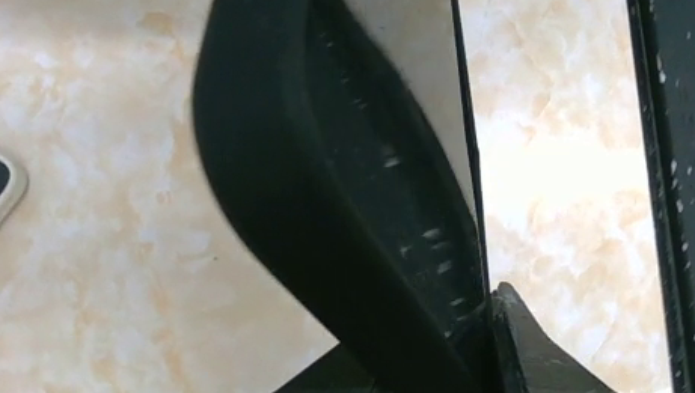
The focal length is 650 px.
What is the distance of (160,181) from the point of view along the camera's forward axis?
371 millimetres

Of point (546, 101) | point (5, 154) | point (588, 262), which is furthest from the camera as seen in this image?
point (5, 154)

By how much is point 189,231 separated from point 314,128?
307 millimetres

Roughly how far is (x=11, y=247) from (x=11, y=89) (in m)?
0.092

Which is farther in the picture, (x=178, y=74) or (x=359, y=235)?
(x=178, y=74)

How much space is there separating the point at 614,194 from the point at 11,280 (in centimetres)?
32.1

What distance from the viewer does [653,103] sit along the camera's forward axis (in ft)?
1.156

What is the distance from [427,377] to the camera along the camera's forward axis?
0.087 metres

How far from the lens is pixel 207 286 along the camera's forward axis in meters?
0.351

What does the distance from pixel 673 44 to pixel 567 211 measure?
12.2 cm

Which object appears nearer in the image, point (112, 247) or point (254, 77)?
point (254, 77)

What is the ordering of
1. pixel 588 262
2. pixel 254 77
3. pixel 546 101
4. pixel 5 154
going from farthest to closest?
pixel 5 154 > pixel 546 101 > pixel 588 262 > pixel 254 77

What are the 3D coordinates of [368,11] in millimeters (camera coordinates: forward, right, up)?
(104, 4, 29)

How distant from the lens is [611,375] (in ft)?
1.026

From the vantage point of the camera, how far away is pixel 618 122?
352 mm

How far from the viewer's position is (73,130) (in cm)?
38.6

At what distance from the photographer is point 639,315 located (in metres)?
0.320

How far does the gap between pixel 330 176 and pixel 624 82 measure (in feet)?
1.122

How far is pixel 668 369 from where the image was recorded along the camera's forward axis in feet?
1.017

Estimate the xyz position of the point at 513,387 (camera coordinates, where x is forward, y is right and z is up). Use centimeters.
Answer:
(9.1, 2.4, -2.8)

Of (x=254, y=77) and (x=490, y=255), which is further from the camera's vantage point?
(x=490, y=255)

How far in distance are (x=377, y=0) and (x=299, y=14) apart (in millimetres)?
42

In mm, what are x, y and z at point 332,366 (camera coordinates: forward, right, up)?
(95, -2, -25)
